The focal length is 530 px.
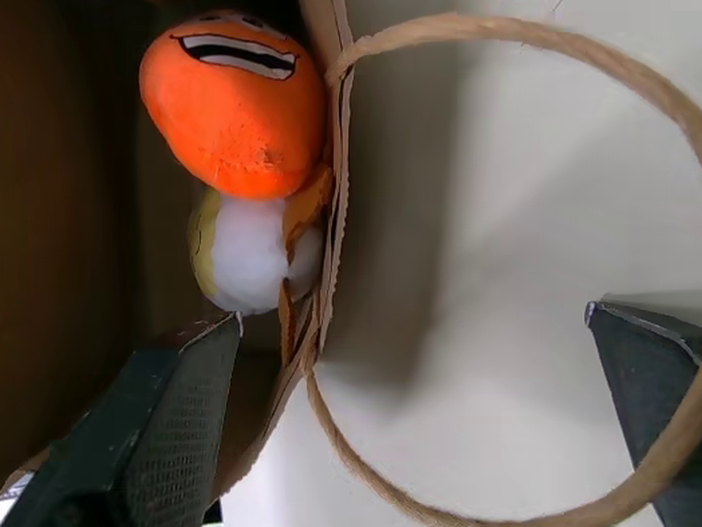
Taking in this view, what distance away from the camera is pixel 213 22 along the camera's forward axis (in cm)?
13.4

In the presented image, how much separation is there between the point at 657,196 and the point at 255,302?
0.339 ft

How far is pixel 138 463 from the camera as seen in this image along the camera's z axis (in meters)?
0.06

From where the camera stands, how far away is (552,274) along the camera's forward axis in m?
0.11

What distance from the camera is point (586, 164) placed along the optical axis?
3.90 inches

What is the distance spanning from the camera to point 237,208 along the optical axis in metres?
0.14

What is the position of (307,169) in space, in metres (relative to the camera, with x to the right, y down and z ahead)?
(-0.011, -0.023, 0.131)

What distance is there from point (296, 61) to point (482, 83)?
46 millimetres

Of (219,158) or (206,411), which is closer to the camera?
(206,411)

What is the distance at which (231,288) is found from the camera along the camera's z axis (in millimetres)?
151

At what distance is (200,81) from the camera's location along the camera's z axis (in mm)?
126

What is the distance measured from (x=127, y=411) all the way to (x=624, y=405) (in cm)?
7.5

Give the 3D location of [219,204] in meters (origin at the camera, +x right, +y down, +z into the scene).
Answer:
(-0.037, -0.017, 0.149)

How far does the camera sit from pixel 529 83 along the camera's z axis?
0.11 metres

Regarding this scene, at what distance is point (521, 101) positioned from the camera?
0.370 ft

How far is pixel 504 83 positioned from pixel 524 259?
39 millimetres

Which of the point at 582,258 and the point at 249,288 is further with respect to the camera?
the point at 249,288

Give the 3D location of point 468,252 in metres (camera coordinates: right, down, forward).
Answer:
(0.029, -0.003, 0.132)

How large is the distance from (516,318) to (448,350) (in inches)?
1.08
